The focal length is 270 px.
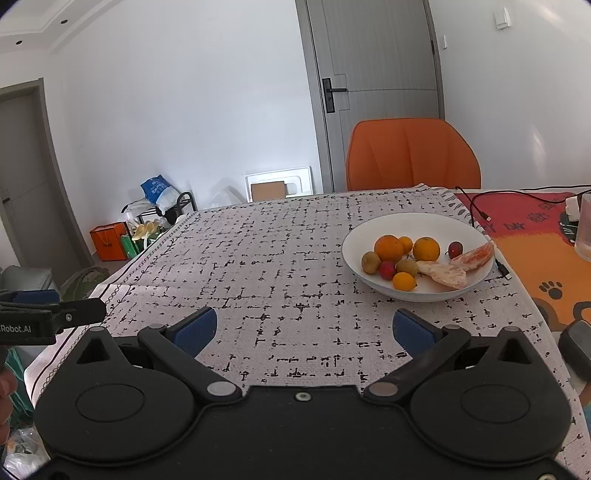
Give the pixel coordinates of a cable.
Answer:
[472,206]

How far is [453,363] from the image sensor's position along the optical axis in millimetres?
69

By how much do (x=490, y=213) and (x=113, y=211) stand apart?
2.761m

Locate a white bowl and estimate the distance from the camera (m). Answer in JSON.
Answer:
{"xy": [369, 233], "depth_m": 0.407}

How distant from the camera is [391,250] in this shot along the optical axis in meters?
0.349

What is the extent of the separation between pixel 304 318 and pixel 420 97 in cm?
178.2

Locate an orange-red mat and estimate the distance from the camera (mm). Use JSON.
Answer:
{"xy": [539, 236], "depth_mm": 373}

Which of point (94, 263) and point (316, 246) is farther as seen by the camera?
point (94, 263)

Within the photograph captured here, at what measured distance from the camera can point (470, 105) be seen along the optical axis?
1153 millimetres

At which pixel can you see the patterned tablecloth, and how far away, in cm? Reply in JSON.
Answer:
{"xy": [281, 266], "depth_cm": 41.4}

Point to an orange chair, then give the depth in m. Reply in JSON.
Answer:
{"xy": [410, 155], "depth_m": 0.864}

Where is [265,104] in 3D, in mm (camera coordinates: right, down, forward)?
(-252, -928, 1662)

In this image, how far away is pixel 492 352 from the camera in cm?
6.3

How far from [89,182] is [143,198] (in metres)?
0.745

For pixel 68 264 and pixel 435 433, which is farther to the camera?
pixel 68 264

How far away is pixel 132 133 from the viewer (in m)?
1.800

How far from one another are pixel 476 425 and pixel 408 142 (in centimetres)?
96.2

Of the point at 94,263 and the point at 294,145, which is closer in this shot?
the point at 294,145

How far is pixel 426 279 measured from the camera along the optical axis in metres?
0.324

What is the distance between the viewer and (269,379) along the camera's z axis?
0.237 metres

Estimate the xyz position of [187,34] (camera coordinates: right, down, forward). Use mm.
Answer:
(-831, -1496, 1417)

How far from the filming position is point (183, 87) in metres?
1.626
